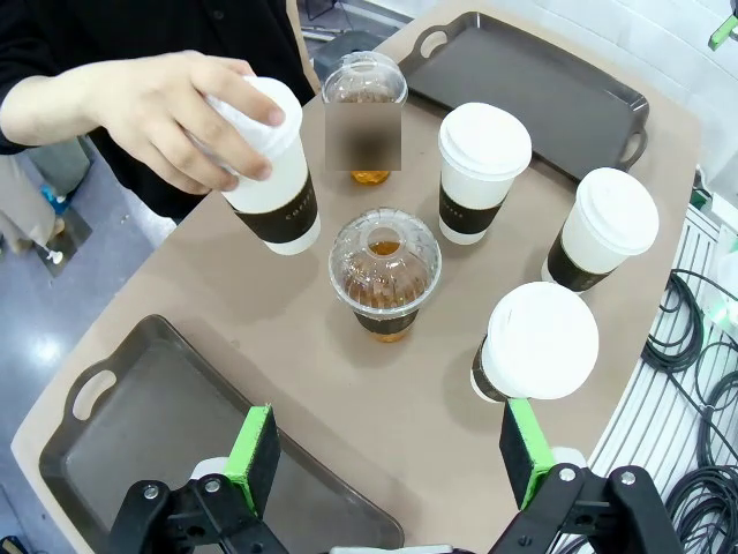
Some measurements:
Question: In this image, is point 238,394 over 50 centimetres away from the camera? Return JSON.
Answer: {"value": false}

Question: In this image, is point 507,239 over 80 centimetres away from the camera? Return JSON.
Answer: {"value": false}

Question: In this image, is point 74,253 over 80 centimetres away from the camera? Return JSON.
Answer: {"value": true}

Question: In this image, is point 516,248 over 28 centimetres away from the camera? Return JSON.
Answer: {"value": true}

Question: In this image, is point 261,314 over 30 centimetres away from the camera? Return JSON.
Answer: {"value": true}

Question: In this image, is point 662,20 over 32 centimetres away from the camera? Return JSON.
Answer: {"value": true}

